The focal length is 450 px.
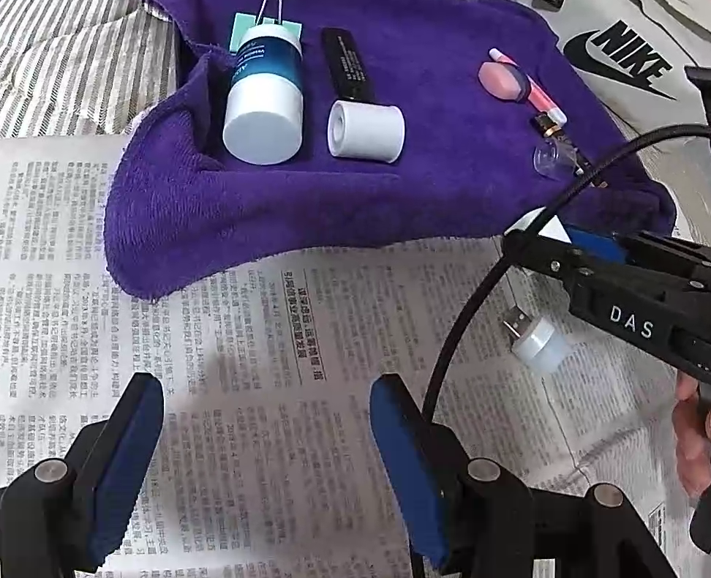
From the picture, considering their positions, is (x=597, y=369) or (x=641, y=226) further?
(x=641, y=226)

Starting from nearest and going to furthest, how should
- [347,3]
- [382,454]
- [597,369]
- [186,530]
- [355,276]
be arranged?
[382,454] → [186,530] → [355,276] → [597,369] → [347,3]

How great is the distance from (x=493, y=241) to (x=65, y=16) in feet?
1.025

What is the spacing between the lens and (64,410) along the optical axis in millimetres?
129

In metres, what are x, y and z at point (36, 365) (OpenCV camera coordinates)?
(-0.114, 0.030, 0.131)

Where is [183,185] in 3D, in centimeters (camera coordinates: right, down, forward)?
(-5.9, -3.6, 14.4)

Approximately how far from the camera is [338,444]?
161 mm

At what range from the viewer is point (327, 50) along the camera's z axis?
25.4 centimetres

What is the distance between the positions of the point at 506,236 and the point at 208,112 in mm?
160

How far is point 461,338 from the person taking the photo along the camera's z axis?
200mm

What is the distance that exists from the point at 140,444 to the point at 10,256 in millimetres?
116

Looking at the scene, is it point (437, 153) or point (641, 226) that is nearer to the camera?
point (437, 153)

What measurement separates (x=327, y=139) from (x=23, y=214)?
0.503ft

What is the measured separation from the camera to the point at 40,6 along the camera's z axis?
212 millimetres

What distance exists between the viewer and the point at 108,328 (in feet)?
0.488

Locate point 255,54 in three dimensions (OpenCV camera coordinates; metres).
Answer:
(-0.044, -0.113, 0.192)

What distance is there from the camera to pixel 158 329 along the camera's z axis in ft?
0.514

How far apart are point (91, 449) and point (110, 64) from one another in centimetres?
23.0

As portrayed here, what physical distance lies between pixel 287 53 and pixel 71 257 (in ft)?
0.461

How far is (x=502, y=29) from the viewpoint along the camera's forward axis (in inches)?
13.40

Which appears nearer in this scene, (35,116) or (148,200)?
(148,200)

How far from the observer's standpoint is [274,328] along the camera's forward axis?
0.575 ft

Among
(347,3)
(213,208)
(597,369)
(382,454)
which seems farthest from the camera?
(347,3)
